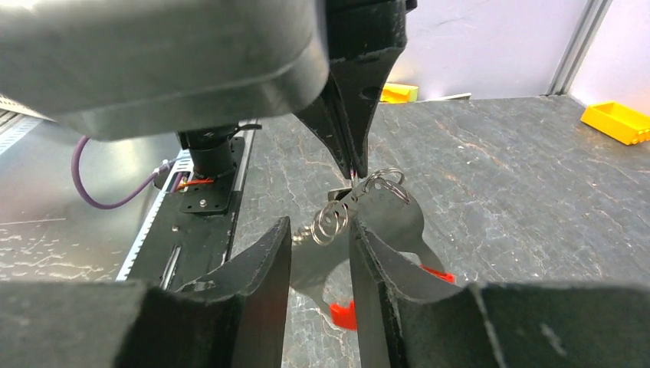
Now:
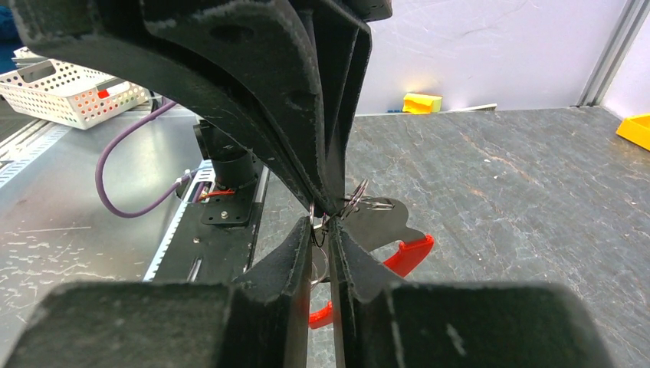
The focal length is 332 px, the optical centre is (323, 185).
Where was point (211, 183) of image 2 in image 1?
[190, 173]
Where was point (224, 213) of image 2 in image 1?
[202, 201]
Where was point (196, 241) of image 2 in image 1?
[175, 229]
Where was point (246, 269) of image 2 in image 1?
[225, 256]
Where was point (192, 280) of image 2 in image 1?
[171, 268]
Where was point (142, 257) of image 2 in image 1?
[119, 246]
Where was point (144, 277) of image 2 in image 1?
[122, 266]
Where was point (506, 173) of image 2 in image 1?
[478, 159]
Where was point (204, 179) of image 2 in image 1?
[182, 169]
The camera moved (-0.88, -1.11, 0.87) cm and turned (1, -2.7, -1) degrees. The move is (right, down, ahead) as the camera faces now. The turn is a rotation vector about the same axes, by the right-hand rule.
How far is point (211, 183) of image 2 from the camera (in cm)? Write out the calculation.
In image 1: (190, 173)
Lens distortion: small
Corrected for the turn = (190, 173) rotated by (-1, 2.7, 1) degrees = (208, 177)
Disparity in y = 177 - 183 = -6 px, too small to triangulate
Depth by eye ~ 56.3 cm
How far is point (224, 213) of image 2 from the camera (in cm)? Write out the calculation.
In image 1: (202, 201)
Lens distortion: small
Corrected for the turn = (202, 201) rotated by (-1, 2.7, 1) degrees = (219, 205)
Disparity in y = 205 - 213 = -8 px, too small to triangulate
Depth by eye ~ 48.8 cm
